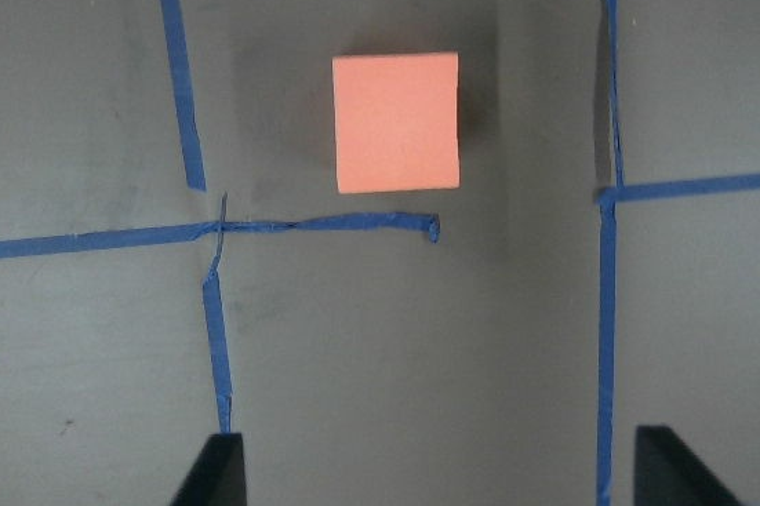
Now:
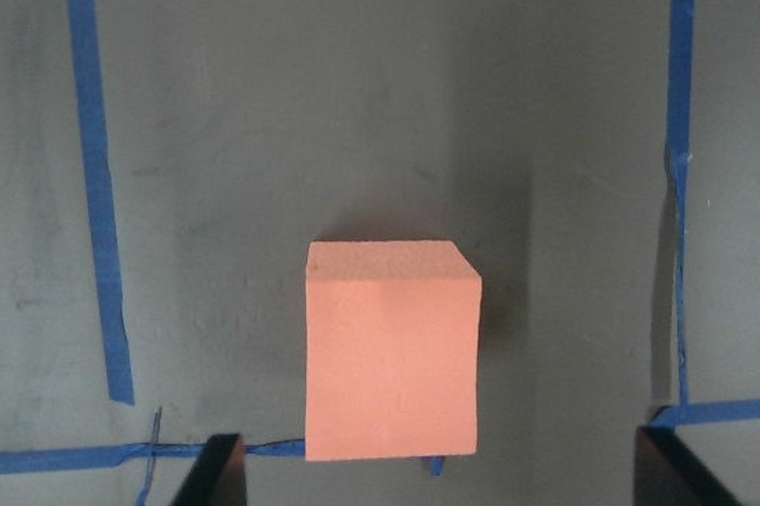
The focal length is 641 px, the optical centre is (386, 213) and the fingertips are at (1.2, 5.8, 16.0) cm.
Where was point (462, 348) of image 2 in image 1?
[446, 107]
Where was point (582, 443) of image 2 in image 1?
[544, 216]
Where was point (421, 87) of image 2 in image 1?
out of view
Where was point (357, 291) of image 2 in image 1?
[370, 70]
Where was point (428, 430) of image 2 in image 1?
[424, 168]
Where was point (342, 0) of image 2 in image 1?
out of view
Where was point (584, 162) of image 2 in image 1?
out of view
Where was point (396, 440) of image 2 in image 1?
[402, 175]
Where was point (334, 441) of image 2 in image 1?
[358, 178]
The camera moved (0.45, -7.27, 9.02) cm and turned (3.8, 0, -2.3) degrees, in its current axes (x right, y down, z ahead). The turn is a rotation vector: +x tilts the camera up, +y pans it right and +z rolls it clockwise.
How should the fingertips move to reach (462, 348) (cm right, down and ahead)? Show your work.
In image 1: (446, 107)
Lens distortion: small
With the camera's turn undone = (446, 107) rotated by (-3.8, 0, 2.3) degrees = (449, 153)
Parallax in y = 153 − 348 = -195 px
Pixels from centre = 153 − 213 = -60 px
Depth = (focal length × move down − pixels from centre × move ahead) ÷ parallax = (641 × (-7.27) − (-60) × 9.02) ÷ (-195) = (-4660.07 − (-541.2)) ÷ (-195) = -4118.87 ÷ (-195) = 21.1 cm
Right of the camera = (x − centre x) × depth ÷ focal length = (462 − 386) × 21.1 ÷ 641 = 2.5 cm
Down from the camera = (y − centre y) × depth ÷ focal length = (348 − 213) × 21.1 ÷ 641 = 4.4 cm
From the fingertips = (right, down, depth) − fingertips = (2.5, 4.4, 21.1) − (1.2, 5.8, 16.0) = (1.3, -1.4, 5.1) cm
Between the fingers? no
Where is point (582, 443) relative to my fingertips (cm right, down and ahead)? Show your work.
In image 1: (544, 216)
Lens distortion: small
With the camera's turn undone = (544, 216) rotated by (-3.8, 0, 2.3) degrees = (543, 265)
Parallax in y = 265 − 443 = -178 px
Pixels from centre = 265 − 213 = 52 px
Depth = (focal length × move down − pixels from centre × move ahead) ÷ parallax = (641 × (-7.27) − 52 × 9.02) ÷ (-178) = (-4660.07 − 469.04) ÷ (-178) = -5129.11 ÷ (-178) = 28.8 cm
Right of the camera = (x − centre x) × depth ÷ focal length = (582 − 386) × 28.8 ÷ 641 = 8.8 cm
Down from the camera = (y − centre y) × depth ÷ focal length = (443 − 213) × 28.8 ÷ 641 = 10.3 cm
From the fingertips = (right, down, depth) − fingertips = (8.8, 10.3, 28.8) − (1.2, 5.8, 16.0) = (7.6, 4.5, 12.8) cm
Between the fingers? no
